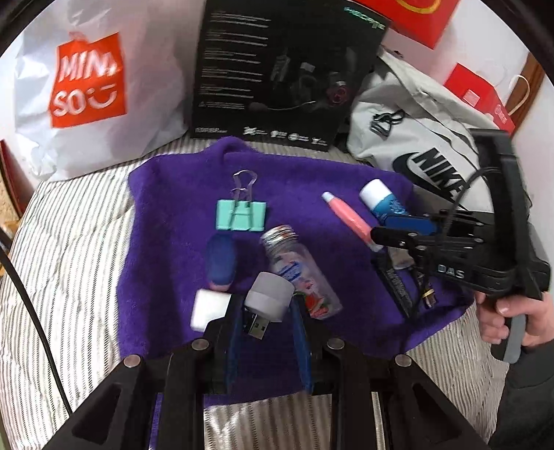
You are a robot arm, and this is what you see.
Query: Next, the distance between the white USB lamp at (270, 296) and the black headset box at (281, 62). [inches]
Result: about 9.7 in
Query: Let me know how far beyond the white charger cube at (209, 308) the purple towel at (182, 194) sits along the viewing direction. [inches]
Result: about 2.6 in
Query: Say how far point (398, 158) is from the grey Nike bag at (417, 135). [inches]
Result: about 1.9 in
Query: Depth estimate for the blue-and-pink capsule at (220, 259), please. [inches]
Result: about 5.7 in
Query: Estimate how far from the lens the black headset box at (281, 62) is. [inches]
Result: about 8.3 in
